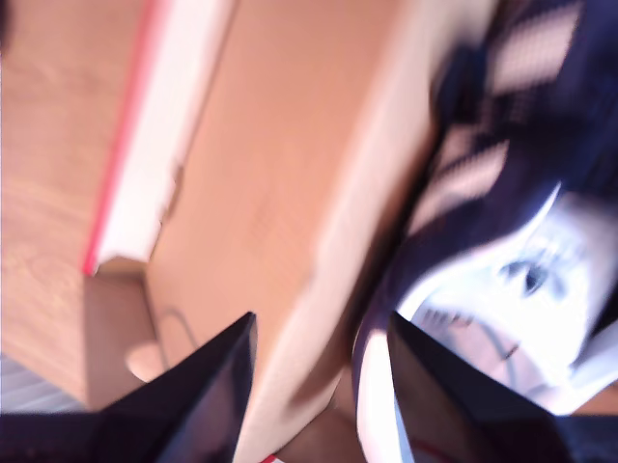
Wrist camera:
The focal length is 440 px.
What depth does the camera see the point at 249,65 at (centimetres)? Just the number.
25
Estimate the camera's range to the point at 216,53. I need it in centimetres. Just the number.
30
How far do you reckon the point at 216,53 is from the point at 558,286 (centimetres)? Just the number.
25
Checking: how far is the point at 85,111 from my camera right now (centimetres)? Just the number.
40
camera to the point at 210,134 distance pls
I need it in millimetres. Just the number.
287
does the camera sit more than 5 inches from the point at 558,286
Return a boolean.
True
